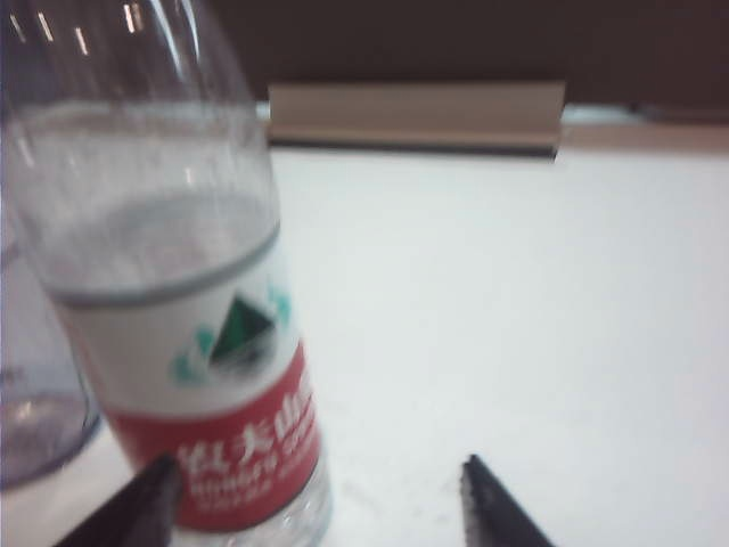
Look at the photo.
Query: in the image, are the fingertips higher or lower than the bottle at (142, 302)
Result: The fingertips are lower in the image.
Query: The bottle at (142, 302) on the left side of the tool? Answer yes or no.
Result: Yes
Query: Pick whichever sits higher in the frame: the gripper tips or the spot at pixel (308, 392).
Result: The spot at pixel (308, 392) is higher in the frame.
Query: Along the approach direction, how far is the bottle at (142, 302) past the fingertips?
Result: The bottle at (142, 302) is 1.3 in ahead.
